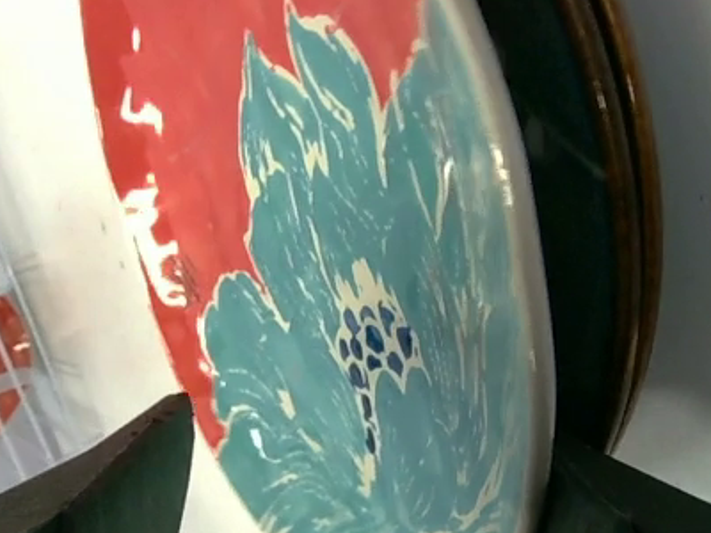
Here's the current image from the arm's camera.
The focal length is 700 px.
Q1. Work out how far the spot at <681, 98> is from the spot at <388, 199>. Give it in inches. Digits only.
A1. 2.2

Q2. Tell me the distance from the viewpoint to the spot at <22, 340>. Give it in inches. Digits only.
A2. 28.8

Q3. Please tell me the depth of the spot at <134, 118> as seen from the camera. Give it in inches. Digits only.
A3. 9.2

